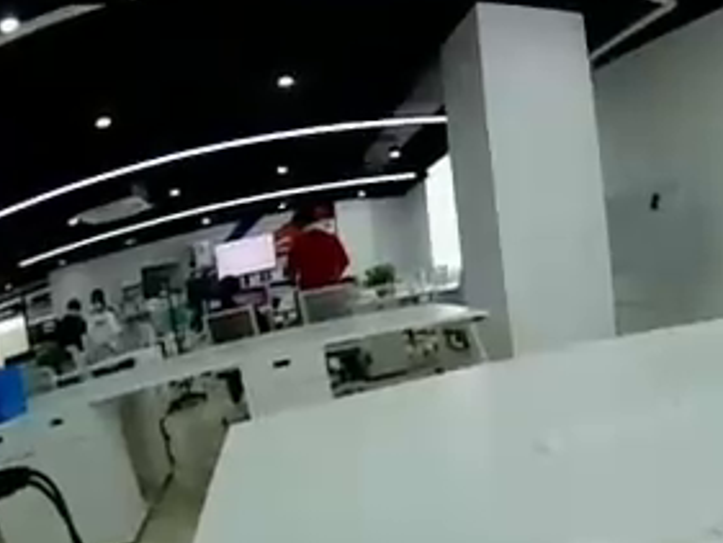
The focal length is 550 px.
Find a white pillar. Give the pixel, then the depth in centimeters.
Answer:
[528, 165], 284.4 centimeters

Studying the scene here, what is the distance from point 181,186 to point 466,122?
12.840 ft

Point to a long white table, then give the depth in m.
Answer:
(451, 474), 0.577 m

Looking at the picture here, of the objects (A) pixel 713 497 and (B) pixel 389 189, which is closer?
(A) pixel 713 497

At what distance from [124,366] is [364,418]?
3604 mm

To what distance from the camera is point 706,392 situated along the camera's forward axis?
2.225ft

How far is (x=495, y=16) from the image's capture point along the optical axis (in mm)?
2832

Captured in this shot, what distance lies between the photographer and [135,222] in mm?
5995

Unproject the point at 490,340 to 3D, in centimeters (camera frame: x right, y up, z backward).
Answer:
(75.1, -40.5, -309.1)

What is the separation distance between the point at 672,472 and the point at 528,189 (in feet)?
8.384

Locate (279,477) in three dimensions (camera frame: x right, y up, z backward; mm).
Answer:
(-122, -265, -697)

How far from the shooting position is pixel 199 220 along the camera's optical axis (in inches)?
239.92

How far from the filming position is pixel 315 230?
4.758 meters

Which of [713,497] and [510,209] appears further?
[510,209]

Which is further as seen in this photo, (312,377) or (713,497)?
(312,377)

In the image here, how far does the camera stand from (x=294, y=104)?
4771mm

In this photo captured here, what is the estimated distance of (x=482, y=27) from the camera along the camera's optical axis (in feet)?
9.258

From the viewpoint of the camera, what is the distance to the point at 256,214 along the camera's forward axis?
20.341ft

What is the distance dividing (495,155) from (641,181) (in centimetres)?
131.3
